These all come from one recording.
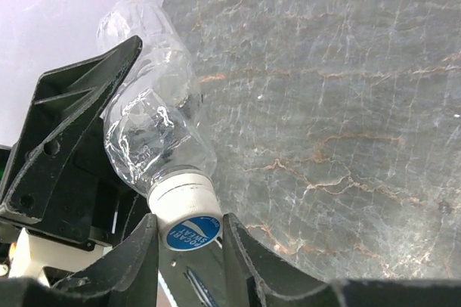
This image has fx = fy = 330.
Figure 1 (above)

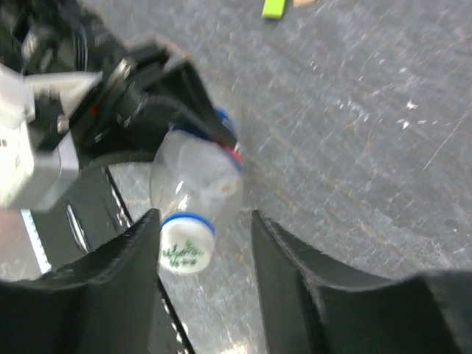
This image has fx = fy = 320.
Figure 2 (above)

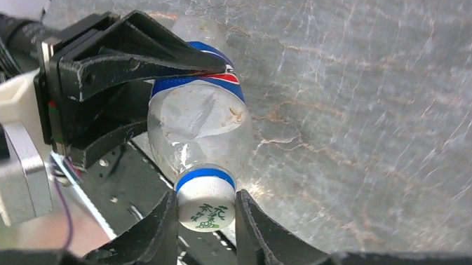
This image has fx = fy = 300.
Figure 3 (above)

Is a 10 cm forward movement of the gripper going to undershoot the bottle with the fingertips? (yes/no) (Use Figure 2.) No.
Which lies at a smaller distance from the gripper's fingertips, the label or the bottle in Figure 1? The label.
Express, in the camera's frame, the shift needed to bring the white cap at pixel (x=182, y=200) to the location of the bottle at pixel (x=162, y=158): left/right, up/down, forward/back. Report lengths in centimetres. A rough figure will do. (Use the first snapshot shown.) 1 cm left, 2 cm up, 2 cm forward.
